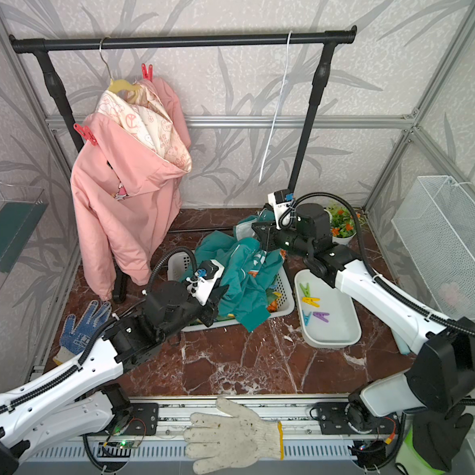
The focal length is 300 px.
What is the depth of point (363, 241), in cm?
113.1
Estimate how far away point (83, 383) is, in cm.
46.7
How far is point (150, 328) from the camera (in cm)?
54.4
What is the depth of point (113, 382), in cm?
68.8
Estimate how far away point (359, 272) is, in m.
0.55
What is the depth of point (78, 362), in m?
0.48
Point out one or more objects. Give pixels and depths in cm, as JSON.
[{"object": "rainbow striped jacket", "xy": [272, 296], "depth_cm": 88.0}, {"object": "teal green jacket", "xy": [244, 263], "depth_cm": 72.7}, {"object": "yellow clothespin", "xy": [307, 299], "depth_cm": 95.2}, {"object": "green clothespin", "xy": [306, 290], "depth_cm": 97.6}, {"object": "white plastic tray", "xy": [329, 317], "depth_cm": 92.8}, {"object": "blue dotted work glove", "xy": [73, 337], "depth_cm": 88.9}]
